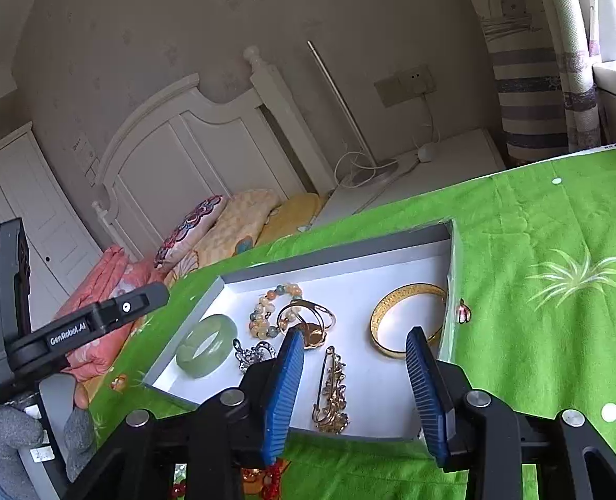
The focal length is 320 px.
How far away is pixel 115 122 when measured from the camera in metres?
1.348

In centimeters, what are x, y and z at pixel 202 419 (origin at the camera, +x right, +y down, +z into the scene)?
(-2.8, 4.1, 6.9)

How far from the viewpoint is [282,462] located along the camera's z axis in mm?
170

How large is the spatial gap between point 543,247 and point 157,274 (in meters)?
1.317

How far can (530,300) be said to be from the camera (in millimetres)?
163

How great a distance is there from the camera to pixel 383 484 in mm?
127

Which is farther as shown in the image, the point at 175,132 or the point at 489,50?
the point at 175,132

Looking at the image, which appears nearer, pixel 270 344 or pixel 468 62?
pixel 270 344

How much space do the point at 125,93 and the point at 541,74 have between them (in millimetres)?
1606

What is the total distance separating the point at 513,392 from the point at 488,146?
0.769m

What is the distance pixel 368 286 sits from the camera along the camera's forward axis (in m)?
0.266

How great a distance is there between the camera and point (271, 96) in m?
0.968

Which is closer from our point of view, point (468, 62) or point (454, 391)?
point (454, 391)

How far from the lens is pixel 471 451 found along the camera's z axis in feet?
0.185

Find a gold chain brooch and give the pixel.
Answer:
(332, 392)

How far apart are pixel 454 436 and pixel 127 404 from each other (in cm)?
40.6

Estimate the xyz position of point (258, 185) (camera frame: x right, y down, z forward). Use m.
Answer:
(-0.196, -0.247, 1.223)

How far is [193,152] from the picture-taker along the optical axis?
4.047 ft
